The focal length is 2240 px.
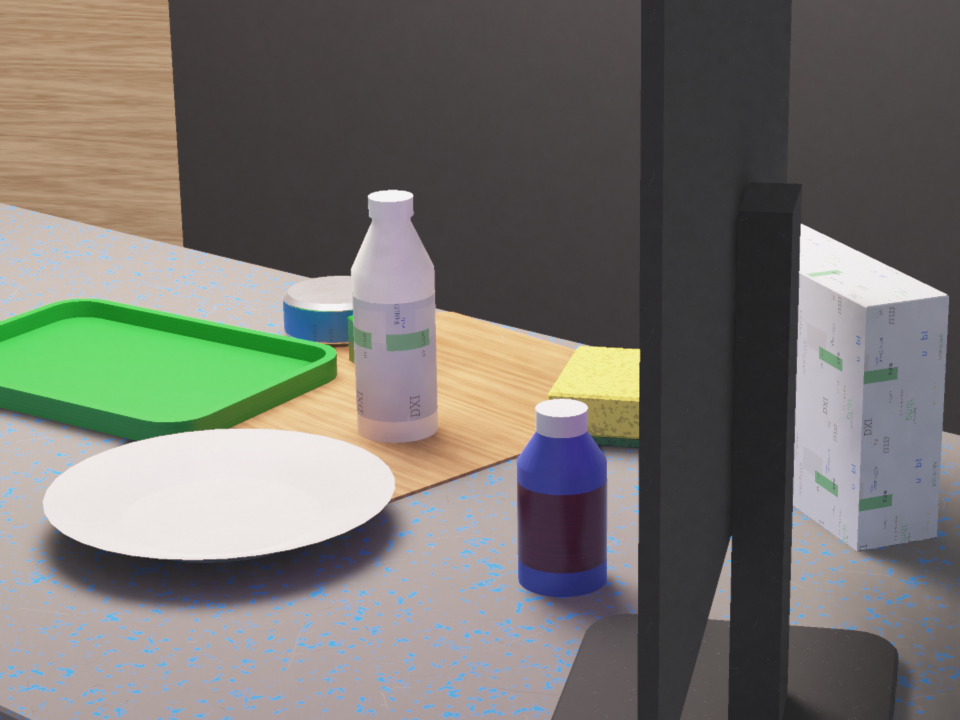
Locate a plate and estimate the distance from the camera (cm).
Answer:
(219, 494), 144.4 cm

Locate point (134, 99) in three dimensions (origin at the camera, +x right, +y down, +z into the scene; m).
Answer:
(-0.698, -0.526, 4.533)

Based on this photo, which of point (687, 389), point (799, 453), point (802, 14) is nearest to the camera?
point (687, 389)

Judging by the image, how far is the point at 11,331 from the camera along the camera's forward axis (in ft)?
5.796

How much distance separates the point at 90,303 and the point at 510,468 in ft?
1.559

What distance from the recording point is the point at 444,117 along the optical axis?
7.330 ft

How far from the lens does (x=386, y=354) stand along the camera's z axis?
1519 mm

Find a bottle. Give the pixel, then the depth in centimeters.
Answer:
(562, 504), 128.2 centimeters

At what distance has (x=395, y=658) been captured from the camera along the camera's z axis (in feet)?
4.031

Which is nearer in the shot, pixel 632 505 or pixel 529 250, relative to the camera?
pixel 632 505

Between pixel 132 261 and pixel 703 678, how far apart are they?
0.955 meters

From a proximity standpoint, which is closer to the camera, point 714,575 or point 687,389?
point 687,389

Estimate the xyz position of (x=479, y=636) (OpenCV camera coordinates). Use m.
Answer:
(0.000, 0.154, 1.253)

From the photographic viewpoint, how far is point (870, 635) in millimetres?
1223

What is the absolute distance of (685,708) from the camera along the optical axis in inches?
45.10

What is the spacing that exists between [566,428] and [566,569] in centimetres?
8.3

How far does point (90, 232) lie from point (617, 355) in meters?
0.684

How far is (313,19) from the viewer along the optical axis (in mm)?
2320

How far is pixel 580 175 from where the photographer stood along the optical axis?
2138 mm
